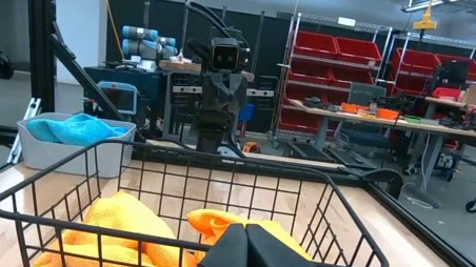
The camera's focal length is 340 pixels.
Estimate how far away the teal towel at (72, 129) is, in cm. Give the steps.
Real size ≈ 17.3 cm
Edges: (28, 129), (126, 129)
Size in the image = 126 - 28 = 98 px
Depth = focal length × real size / size in the image = 340 × 17.3 / 98 = 60.0 cm
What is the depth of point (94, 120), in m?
0.63
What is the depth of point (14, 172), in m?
0.59
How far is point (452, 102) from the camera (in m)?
3.32
